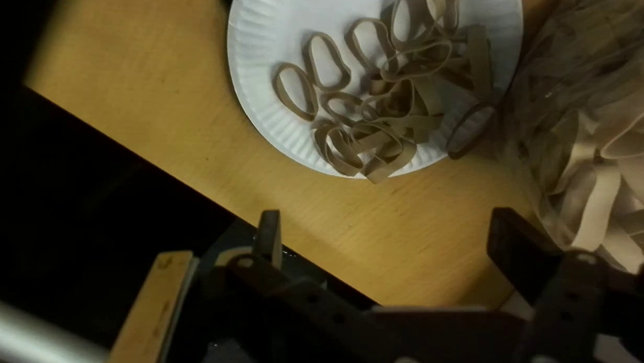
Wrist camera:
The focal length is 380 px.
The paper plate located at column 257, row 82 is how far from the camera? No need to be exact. 13 inches, roughly.
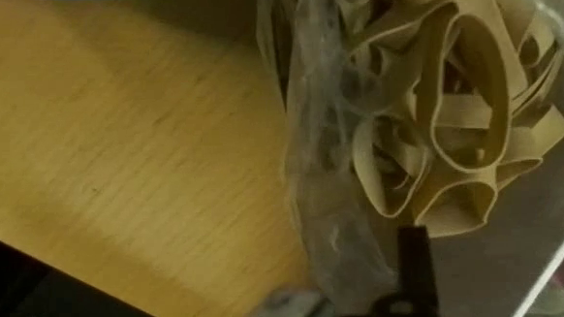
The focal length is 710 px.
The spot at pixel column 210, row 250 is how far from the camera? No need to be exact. 20 inches, roughly.
